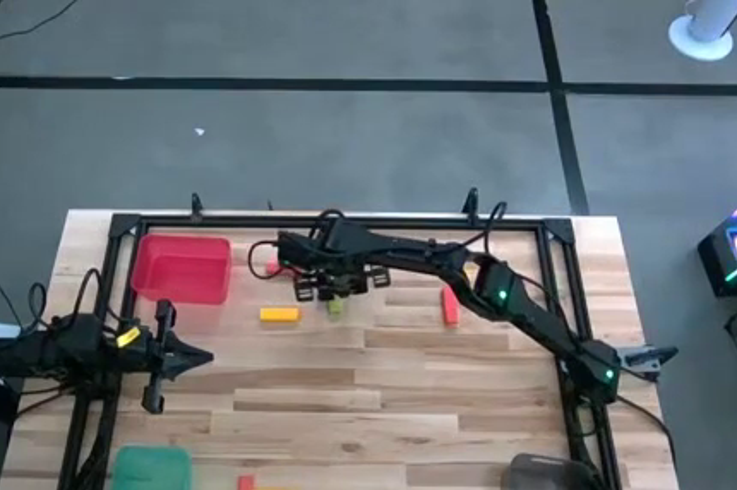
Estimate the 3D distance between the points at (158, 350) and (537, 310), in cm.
60.8
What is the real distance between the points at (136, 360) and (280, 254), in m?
0.29
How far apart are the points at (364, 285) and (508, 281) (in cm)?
30.3
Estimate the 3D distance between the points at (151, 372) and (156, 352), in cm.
3.7
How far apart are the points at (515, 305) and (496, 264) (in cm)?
7.0
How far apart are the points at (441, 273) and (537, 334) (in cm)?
20.4
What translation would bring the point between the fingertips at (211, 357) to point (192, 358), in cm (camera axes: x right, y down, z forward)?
-2.8, 0.2, -1.2
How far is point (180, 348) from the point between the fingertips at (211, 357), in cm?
5.0
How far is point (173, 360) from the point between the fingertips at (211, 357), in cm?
5.9
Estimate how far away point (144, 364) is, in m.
0.84
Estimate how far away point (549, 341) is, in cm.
88.2
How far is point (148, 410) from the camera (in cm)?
82.7
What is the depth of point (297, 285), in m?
1.04
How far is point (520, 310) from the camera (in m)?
0.84
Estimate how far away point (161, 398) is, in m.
0.88
